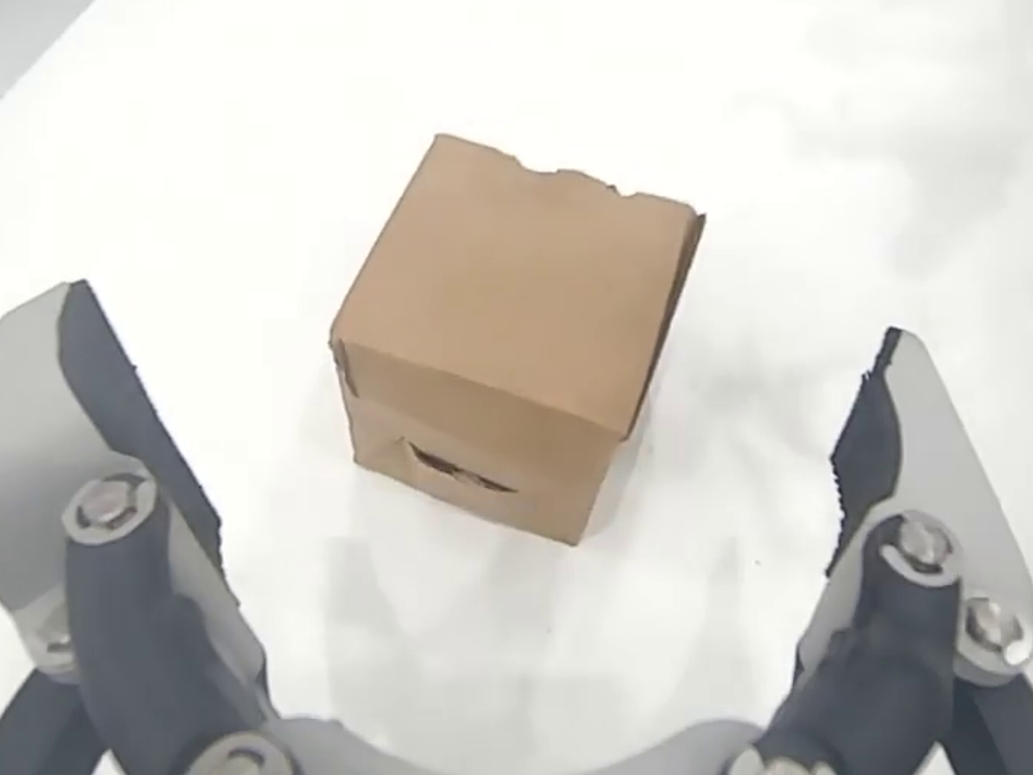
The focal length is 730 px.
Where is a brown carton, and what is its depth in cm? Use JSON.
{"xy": [499, 328], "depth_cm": 18.1}
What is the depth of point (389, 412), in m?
0.200
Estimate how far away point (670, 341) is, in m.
0.281
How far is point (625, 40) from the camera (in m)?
0.382
